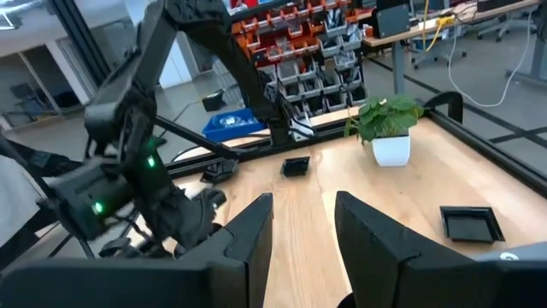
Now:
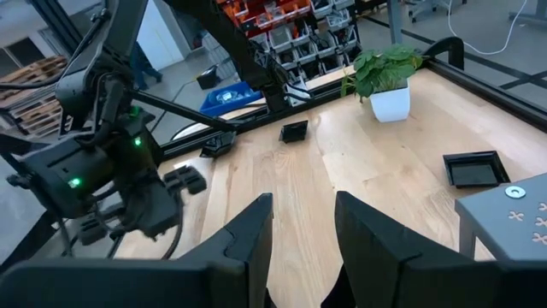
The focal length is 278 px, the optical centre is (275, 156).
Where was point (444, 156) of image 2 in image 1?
[441, 208]
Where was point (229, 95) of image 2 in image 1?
[232, 120]
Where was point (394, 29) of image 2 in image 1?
[397, 74]
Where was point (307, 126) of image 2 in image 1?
[308, 162]
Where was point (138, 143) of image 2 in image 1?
moved
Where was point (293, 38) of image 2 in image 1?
[300, 73]
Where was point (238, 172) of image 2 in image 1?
[236, 201]
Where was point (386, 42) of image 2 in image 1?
[389, 85]
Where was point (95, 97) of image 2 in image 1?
moved
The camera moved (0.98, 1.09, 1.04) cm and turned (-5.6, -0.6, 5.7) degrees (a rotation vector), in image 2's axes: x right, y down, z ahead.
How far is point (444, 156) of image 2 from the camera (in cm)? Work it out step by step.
In image 1: (441, 208)
Lens distortion: small
Corrected for the turn = (441, 208) rotated by (5.6, 0.6, -5.7) degrees = (446, 164)
Disparity in y = 164 - 156 = 8 px, too small to triangulate
Depth by eye ≈ 39.7 cm
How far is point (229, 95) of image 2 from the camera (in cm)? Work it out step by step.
In image 1: (232, 120)
Lens distortion: small
Corrected for the turn = (232, 120) rotated by (5.6, 0.6, -5.7) degrees = (229, 96)
Disparity in y = 96 - 95 = 1 px, too small to triangulate
Depth by eye ≈ 241.7 cm
